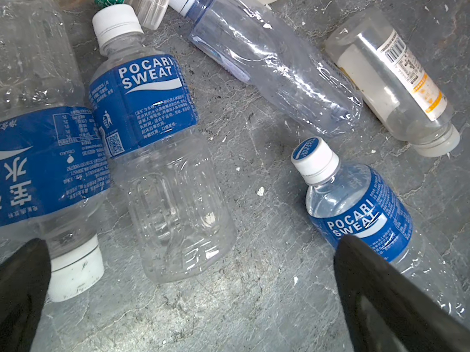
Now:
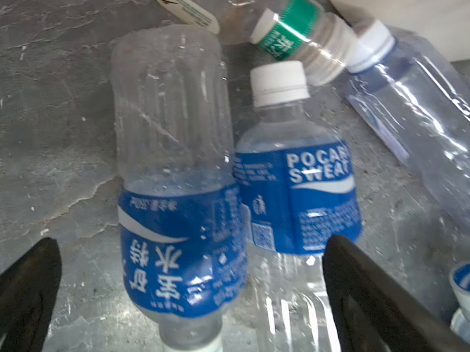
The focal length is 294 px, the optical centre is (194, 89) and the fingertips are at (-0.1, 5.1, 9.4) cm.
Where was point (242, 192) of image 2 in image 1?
[93, 114]
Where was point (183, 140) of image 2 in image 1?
[20, 69]
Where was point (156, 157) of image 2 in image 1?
out of view
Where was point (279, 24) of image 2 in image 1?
out of view
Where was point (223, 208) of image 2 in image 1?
[66, 120]
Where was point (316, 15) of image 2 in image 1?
out of view
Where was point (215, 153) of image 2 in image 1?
[55, 79]
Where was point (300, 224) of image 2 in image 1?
[137, 120]
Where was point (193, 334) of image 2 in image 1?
[66, 239]
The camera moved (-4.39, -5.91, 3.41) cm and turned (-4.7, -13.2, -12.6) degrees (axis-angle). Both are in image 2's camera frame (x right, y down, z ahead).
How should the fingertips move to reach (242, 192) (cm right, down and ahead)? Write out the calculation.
In image 1: (93, 114)
Lens distortion: small
Without the rotation = (93, 114) rotated by (4.7, 13.2, 12.6) degrees = (164, 75)
Disparity in y = 75 - 192 = -117 px
Pixels from centre = 75 - 89 = -14 px
Depth = (focal length × move down - pixels from centre × move ahead) / disparity = (294 × (-5.91) - (-14) × 3.41) / (-117) = (-1737.54 - (-47.74)) / (-117) = -1689.8 / (-117) = 14.4 cm
Right of the camera ≈ 2.4 cm
Down from the camera ≈ 4.7 cm
Offset = (right, down, depth) - fingertips = (2.4, 4.7, 14.4) - (-0.1, 5.1, 9.4) = (2.5, -0.4, 5.0) cm
If I closed now, would that point be between the fingertips? no
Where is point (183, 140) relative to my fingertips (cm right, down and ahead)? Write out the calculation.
In image 1: (20, 69)
Lens distortion: small
Without the rotation = (20, 69) rotated by (4.7, 13.2, 12.6) degrees = (110, 20)
Disparity in y = 20 - 140 = -120 px
Pixels from centre = 20 - 89 = -69 px
Depth = (focal length × move down - pixels from centre × move ahead) / disparity = (294 × (-5.91) - (-69) × 3.41) / (-120) = (-1737.54 - (-235.29)) / (-120) = -1502.25 / (-120) = 12.5 cm
Right of the camera ≈ -0.5 cm
Down from the camera ≈ 2.0 cm
Offset = (right, down, depth) - fingertips = (-0.5, 2.0, 12.5) - (-0.1, 5.1, 9.4) = (-0.4, -3.1, 3.1) cm
If I closed now, would that point be between the fingertips? no
